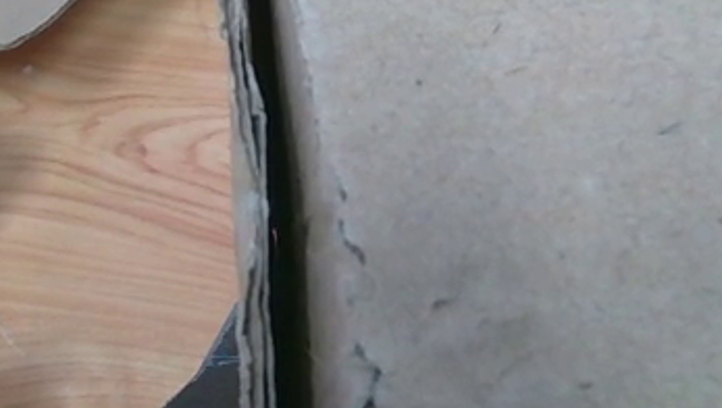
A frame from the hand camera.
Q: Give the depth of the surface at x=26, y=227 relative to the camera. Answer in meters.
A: 0.244
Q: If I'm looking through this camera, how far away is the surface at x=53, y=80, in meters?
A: 0.267
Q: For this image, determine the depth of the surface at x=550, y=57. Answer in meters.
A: 0.096
